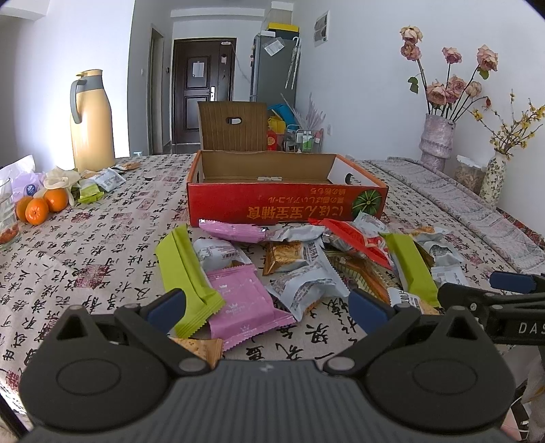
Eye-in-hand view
Q: what depth is the point at (472, 224) at
A: 43.7 centimeters
Q: what depth is the point at (447, 212) at
A: 51.4 centimeters
Q: what depth is the point at (358, 89) at
A: 149.1 centimeters
